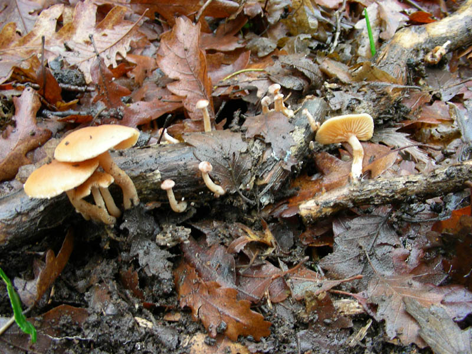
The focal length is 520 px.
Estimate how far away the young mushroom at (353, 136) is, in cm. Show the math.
Endpoints: (352, 114), (352, 182)
True size ~ 5.1 cm
Apparent size = 182 - 114 = 68 px
Depth = focal length * true size / apparent size = 520 * 5.1 / 68 = 39.0 cm
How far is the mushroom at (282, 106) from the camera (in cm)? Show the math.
Endpoints: (277, 93), (291, 117)
True size ~ 2.3 cm
Apparent size = sqrt((291 - 277)**2 + (117 - 93)**2) = 28 px
Depth = focal length * true size / apparent size = 520 * 2.3 / 28 = 42.7 cm
